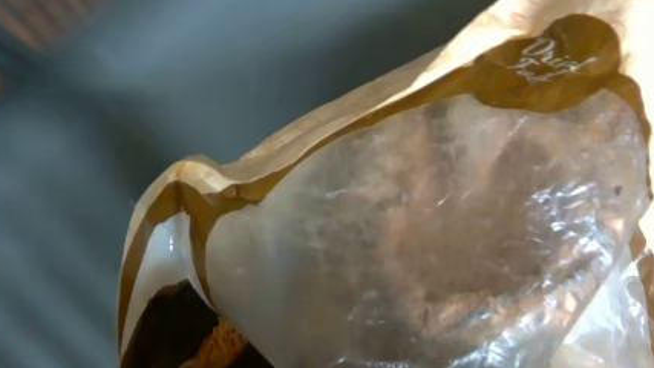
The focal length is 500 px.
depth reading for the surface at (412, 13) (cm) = 16.2
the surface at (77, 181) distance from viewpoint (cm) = 15.5
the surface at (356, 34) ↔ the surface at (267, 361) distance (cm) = 11.3
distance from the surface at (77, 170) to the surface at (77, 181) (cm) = 0.3
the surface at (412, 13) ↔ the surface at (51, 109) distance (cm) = 11.6
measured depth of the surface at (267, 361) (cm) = 8.1
